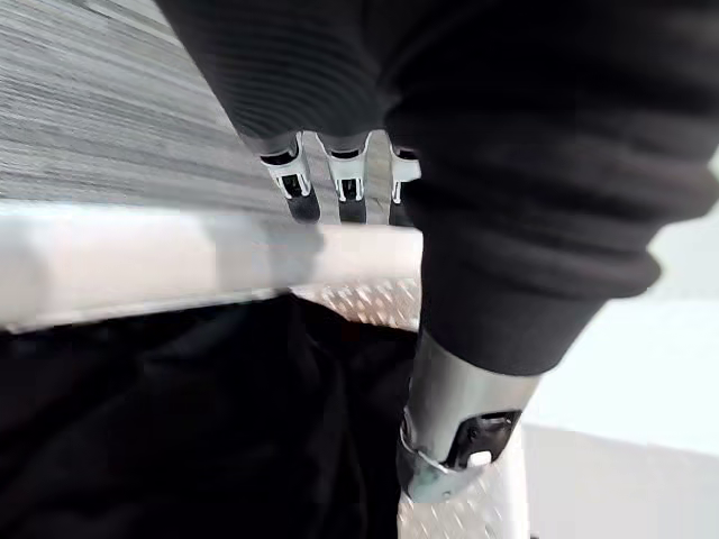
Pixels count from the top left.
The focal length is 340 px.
what depth is the surface at (327, 439) at
A rough figure will do.
The range from the camera to the surface at (327, 439) is 6 inches.
what depth is the surface at (456, 115) at
A rough figure will do.
The range from the camera to the surface at (456, 115) is 2 inches.
what depth is the surface at (71, 375) at
A rough figure will do.
The range from the camera to the surface at (71, 375) is 4 inches.
what depth is the surface at (11, 75) at
A rough figure will do.
The range from the camera to the surface at (11, 75) is 17 inches.
what depth is the surface at (211, 104) at
A rough figure will do.
The range from the camera to the surface at (211, 104) is 25 inches.
Say which is nearer to the lens: the surface at (434, 317) or the surface at (689, 24).
Depth-wise, of the surface at (434, 317) and the surface at (689, 24), the nearer is the surface at (689, 24).
